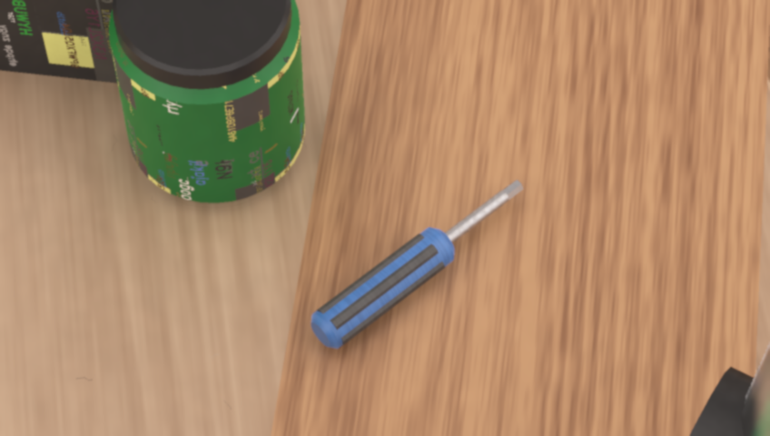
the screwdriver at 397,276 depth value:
96 centimetres.
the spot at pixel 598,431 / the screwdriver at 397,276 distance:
12 centimetres.
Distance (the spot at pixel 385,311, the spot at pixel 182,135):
13 centimetres.
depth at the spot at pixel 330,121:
103 centimetres.
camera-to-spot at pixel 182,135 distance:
95 centimetres.
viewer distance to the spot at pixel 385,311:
96 centimetres.
